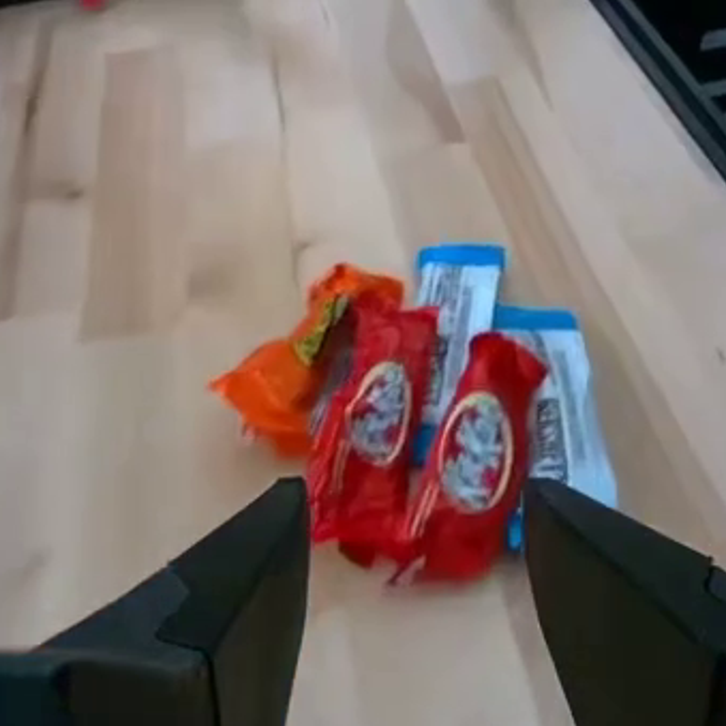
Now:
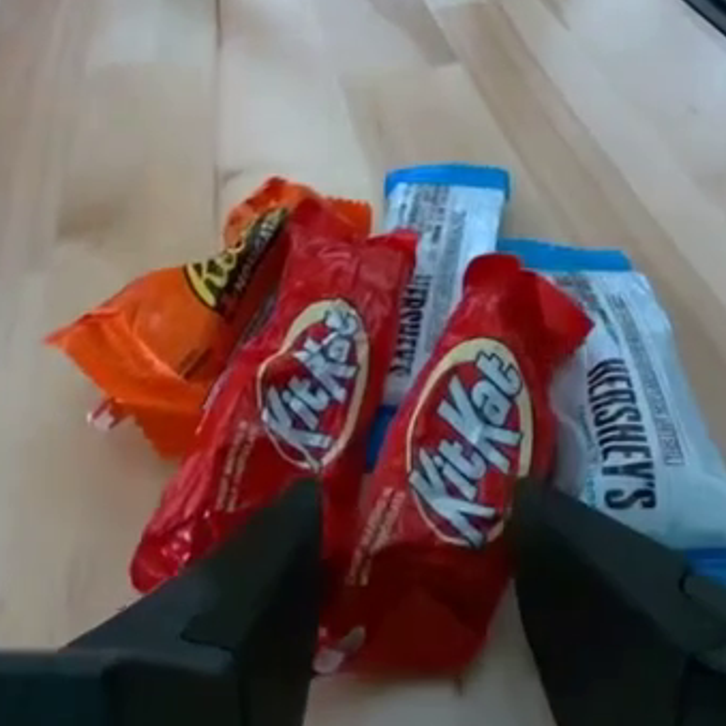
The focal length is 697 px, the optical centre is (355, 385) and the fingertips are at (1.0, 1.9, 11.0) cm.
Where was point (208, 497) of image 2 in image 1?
[326, 484]
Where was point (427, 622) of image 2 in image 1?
[455, 553]
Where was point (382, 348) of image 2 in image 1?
[419, 389]
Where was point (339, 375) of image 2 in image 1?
[394, 409]
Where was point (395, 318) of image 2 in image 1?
[427, 368]
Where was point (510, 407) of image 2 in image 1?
[498, 431]
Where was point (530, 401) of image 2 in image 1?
[510, 426]
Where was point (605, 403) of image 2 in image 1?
[543, 427]
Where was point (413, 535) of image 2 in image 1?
[445, 508]
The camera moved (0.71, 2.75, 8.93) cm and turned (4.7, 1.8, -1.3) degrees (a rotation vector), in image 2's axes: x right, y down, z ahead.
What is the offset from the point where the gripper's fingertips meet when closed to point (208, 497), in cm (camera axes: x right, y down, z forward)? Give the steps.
In image 1: (326, 484)
Lens distortion: small
Corrected for the turn = (326, 484) rotated by (-4.7, -1.8, 1.3) degrees = (300, 542)
Parallax in x = 300 - 208 = 92 px
Pixels from centre = 300 - 355 = -55 px
Depth = (focal length * move right - pixels from centre * move ahead) / parallax = (697 * 0.71 - (-55) * 8.93) / 92 = (494.87 - (-491.15)) / 92 = 986.02 / 92 = 10.7 cm
Right of the camera = (x - centre x) * depth / focal length = (208 - 355) * 10.7 / 697 = -2.3 cm
Down from the camera = (y - centre y) * depth / focal length = (497 - 385) * 10.7 / 697 = 1.7 cm
Offset = (right, down, depth) - fingertips = (-2.3, 1.7, 10.7) - (1.0, 1.9, 11.0) = (-3.3, -0.2, -0.3) cm
Between the fingers? maybe
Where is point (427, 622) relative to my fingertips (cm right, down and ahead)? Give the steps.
In image 1: (455, 553)
Lens distortion: small
Corrected for the turn = (455, 553) rotated by (-4.7, -1.8, 1.3) degrees = (430, 616)
Parallax in y = 616 - 622 = -6 px, too small to triangulate
Depth by eye ~ 10.2 cm
Right of the camera = (x - centre x) * depth / focal length = (427 - 355) * 10.2 / 697 = 1.1 cm
Down from the camera = (y - centre y) * depth / focal length = (622 - 385) * 10.2 / 697 = 3.5 cm
Offset = (right, down, depth) - fingertips = (1.1, 3.5, 10.2) - (1.0, 1.9, 11.0) = (0.1, 1.6, -0.8) cm
Between the fingers? maybe
